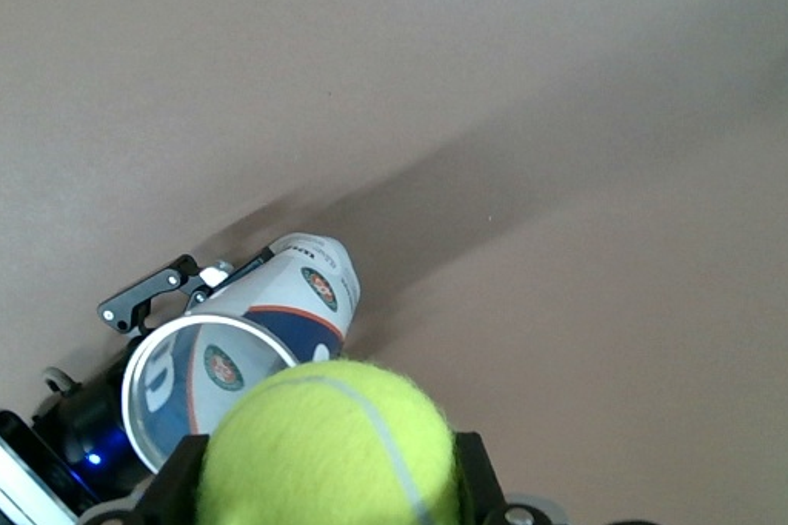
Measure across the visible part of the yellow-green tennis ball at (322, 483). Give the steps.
Actual size: about 5.6 cm
Edge pixels: (200, 483), (456, 483)
Size in pixels = 456 - 200 = 256 px
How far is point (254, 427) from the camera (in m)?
0.13
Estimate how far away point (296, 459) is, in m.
0.12
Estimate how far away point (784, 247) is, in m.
0.42
